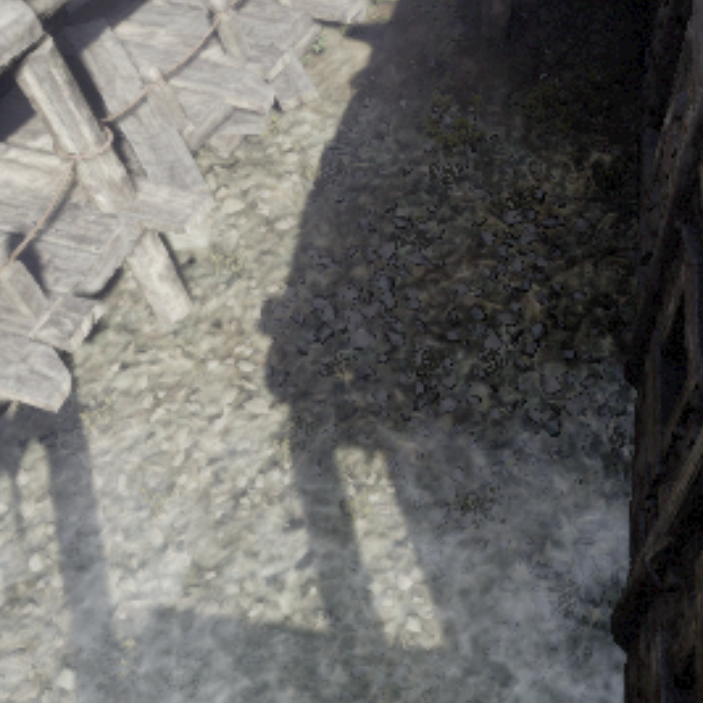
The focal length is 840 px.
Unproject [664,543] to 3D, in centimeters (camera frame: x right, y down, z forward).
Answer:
(205, 126, 530)

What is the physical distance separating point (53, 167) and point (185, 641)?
493cm

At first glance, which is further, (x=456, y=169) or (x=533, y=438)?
(x=456, y=169)

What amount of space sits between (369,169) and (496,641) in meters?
5.96

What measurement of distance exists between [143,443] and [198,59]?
4626 mm

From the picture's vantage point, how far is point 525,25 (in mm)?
11005

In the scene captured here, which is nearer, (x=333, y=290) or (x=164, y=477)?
(x=164, y=477)

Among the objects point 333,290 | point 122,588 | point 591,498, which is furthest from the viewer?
point 333,290

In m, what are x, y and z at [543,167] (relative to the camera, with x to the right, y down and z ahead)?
(2.50, -2.40, 10.53)

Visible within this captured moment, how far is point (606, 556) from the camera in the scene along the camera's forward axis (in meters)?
7.95

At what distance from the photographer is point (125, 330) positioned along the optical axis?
34.0 feet

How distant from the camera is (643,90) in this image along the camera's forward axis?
9.42m

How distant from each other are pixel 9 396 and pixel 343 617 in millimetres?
3481

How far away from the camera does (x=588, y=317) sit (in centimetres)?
933

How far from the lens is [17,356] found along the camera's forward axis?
8.09 m

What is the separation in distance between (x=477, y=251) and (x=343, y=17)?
382 centimetres

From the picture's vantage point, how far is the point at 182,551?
8892 millimetres

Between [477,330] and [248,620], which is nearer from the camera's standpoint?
[248,620]

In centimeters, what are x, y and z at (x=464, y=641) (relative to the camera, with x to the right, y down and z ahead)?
(108, 262, 785)

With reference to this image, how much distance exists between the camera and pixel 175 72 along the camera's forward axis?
34.5ft

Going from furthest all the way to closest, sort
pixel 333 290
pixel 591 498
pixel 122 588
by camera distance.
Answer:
pixel 333 290 → pixel 122 588 → pixel 591 498

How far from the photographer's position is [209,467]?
9266 millimetres

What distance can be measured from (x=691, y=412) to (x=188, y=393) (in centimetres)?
594
